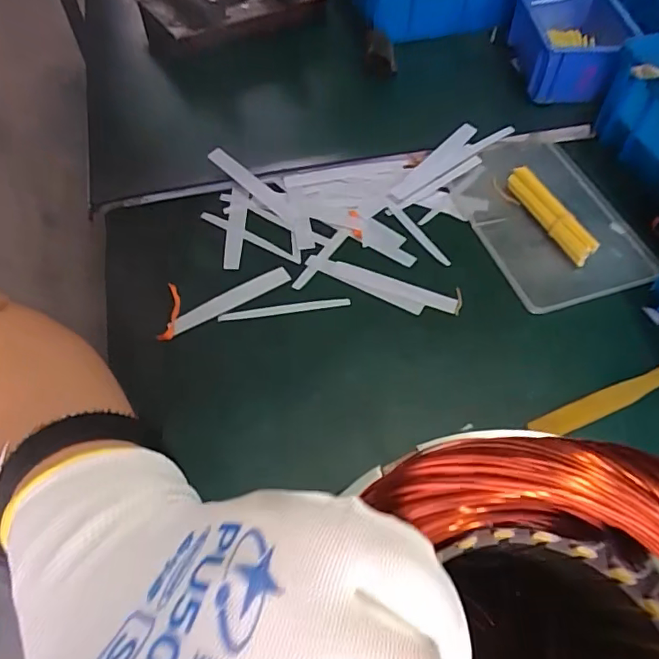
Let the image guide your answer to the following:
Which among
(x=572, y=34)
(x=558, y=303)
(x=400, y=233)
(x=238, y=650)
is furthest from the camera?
(x=572, y=34)

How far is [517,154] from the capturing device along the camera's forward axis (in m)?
0.48

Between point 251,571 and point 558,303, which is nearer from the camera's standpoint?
point 251,571

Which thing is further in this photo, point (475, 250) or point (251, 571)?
point (475, 250)

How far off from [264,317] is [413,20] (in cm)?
41.6

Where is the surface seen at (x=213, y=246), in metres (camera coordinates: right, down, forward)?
(-0.095, -0.067, 0.425)

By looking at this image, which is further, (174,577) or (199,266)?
(199,266)

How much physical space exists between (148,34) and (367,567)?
686mm

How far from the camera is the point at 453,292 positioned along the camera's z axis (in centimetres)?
39.2

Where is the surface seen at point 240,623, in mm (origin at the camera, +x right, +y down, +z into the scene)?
(-18, 59, 100)

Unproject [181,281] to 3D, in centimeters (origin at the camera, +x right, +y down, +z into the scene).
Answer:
(-11.6, -3.7, 40.6)

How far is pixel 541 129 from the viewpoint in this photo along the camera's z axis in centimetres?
49.5

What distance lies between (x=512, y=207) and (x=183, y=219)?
10.93 inches

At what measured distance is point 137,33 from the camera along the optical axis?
2.091ft

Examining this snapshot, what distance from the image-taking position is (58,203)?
6.155ft

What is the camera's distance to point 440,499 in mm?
127

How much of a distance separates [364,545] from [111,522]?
0.08 metres

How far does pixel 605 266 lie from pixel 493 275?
0.301ft

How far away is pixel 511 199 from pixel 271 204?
20.5 centimetres

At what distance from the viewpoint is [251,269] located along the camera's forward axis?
16.19 inches

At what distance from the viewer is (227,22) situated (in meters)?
0.58

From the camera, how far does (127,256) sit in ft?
1.35

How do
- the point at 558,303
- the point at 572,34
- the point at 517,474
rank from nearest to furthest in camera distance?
the point at 517,474, the point at 558,303, the point at 572,34
